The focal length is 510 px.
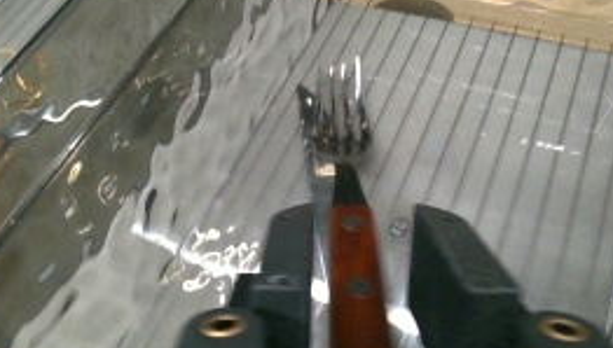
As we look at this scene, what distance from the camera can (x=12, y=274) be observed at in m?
0.126

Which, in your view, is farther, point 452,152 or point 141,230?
point 452,152

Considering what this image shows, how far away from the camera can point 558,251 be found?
6.97 inches

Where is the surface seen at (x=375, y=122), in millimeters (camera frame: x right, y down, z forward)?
(29, -22, 218)

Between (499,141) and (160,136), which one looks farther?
(499,141)

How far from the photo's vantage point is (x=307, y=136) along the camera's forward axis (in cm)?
21.8

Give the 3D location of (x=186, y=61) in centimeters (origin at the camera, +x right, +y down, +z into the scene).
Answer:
(-3.9, -3.6, 16.7)

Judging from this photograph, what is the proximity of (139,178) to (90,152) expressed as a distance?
24mm

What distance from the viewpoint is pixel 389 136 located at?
21.3cm

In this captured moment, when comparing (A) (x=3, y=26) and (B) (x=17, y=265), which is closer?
(B) (x=17, y=265)

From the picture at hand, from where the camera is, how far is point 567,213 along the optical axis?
18.4 centimetres

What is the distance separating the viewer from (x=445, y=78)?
22.6 cm

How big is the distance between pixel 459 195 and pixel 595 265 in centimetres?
5.2

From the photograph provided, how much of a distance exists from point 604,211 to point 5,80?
0.666 ft

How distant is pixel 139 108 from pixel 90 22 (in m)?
0.044

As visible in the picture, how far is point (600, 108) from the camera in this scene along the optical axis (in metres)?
0.207

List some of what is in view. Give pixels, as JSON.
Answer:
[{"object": "wooden-handled fork", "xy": [347, 209]}]

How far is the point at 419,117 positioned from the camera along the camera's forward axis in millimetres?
216
